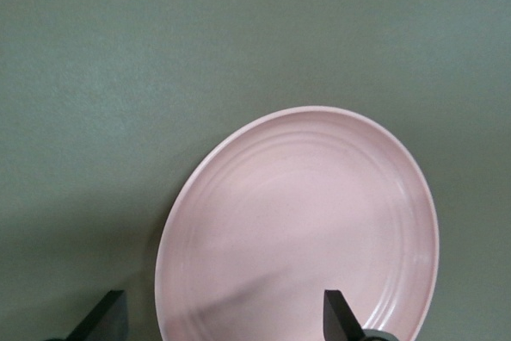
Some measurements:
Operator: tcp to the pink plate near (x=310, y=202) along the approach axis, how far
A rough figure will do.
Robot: 0.07 metres
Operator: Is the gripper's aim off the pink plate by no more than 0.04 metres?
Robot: No
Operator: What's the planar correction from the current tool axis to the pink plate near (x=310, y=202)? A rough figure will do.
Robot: Right 0.05 metres and up 0.04 metres
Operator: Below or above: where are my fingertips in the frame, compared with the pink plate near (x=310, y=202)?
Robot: Below
